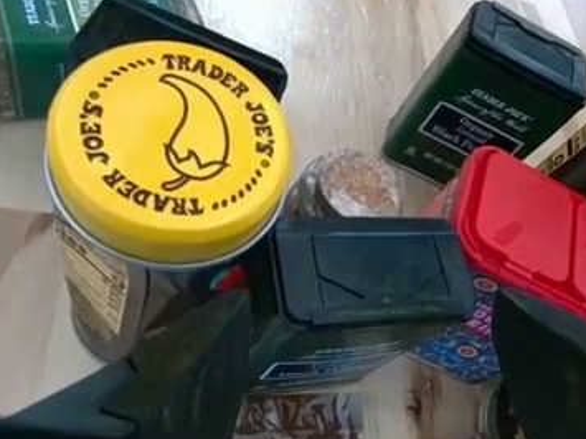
**Is the yellow-lidded jar at pixel 169,146 narrow enough for gripper fingers that max out at 7cm? Reply YES or NO.**
YES.

**camera fixed. does the yellow-lidded jar at pixel 169,146 move left or right to get centred horizontally?**
Right.

